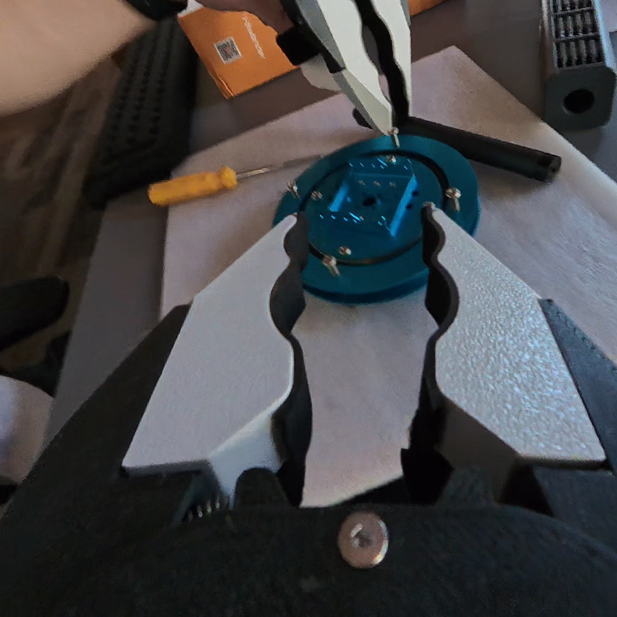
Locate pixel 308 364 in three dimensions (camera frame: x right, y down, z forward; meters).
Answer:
(0.003, 0.026, 0.222)

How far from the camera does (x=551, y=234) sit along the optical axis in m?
0.20

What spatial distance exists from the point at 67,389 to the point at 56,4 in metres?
0.25

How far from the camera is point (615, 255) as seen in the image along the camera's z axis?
0.18 metres

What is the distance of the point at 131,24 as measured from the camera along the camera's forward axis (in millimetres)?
295

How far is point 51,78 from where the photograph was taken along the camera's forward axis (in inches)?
12.69

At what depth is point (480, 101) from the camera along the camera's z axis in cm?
27.7

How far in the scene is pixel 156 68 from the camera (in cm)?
49.1

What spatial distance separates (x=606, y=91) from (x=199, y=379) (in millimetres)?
273

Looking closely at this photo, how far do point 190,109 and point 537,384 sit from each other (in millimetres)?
467

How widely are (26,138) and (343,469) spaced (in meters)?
3.26

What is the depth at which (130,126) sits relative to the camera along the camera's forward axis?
427 millimetres

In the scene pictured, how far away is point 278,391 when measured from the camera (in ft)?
0.25

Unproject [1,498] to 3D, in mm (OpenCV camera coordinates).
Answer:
(-175, 107, 296)
